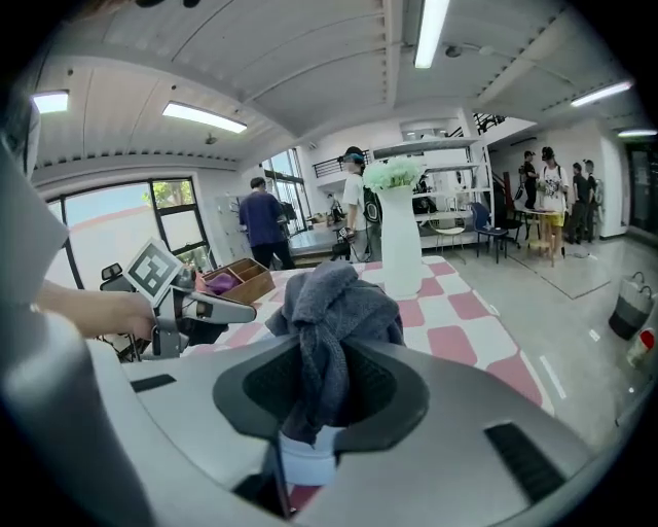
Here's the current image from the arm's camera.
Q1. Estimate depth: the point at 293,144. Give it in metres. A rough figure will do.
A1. 2.91

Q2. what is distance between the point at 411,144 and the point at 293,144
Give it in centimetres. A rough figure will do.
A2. 239

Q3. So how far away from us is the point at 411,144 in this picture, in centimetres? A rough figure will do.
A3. 191

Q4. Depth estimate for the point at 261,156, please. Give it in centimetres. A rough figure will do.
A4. 317

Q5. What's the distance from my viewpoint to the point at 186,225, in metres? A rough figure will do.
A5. 2.53

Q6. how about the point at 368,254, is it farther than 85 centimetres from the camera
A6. yes

